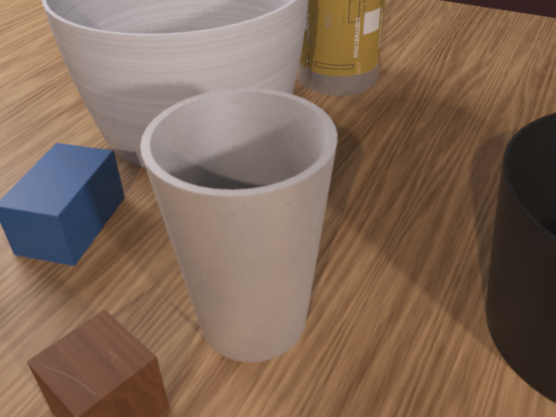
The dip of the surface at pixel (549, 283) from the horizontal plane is 84°.
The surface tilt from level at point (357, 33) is 90°.
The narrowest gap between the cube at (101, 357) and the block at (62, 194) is 6 centimetres.
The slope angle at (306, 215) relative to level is 84°.
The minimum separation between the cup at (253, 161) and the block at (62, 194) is 7 centimetres.
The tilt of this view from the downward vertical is 50°.
